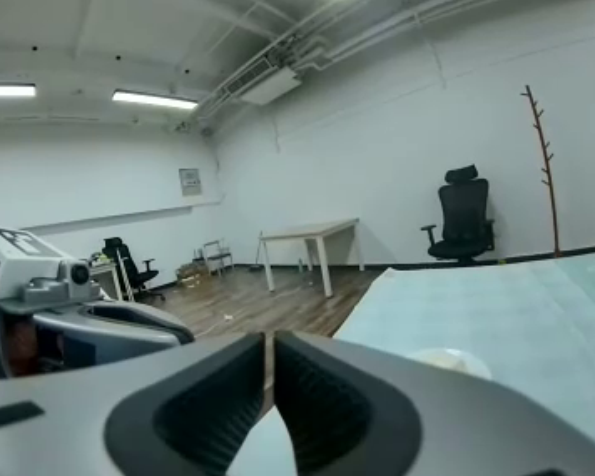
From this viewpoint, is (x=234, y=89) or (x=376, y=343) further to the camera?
(x=234, y=89)

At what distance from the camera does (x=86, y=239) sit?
3125 mm

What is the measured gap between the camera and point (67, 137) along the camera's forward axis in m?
2.855

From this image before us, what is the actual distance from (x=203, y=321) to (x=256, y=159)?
2900 millimetres

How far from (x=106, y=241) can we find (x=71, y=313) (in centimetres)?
415.5

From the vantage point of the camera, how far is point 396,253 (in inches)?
123.38

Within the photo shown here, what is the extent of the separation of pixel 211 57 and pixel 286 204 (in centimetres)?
256.8

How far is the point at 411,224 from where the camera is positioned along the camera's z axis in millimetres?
2961

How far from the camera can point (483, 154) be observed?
7.701ft

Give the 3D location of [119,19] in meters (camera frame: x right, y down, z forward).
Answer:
(-1.913, -2.391, 1.746)

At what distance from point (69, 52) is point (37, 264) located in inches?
152.78

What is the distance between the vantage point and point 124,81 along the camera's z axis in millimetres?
2635

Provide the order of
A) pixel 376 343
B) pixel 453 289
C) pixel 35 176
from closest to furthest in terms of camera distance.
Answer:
pixel 376 343, pixel 453 289, pixel 35 176

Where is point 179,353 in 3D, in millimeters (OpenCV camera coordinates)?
(-40, 41, 79)

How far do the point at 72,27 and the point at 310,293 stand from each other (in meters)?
4.216

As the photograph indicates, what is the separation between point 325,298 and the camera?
2.787 meters

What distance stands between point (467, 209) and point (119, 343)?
2813 millimetres

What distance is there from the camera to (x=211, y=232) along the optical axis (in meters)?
4.821

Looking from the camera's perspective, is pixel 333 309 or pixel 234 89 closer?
pixel 333 309

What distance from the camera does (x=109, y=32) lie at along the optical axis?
1.862m

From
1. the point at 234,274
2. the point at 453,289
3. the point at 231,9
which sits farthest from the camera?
the point at 234,274

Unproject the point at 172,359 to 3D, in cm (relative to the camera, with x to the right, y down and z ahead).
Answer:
(-4.0, 4.1, 7.3)

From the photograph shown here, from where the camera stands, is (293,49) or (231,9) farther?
(293,49)
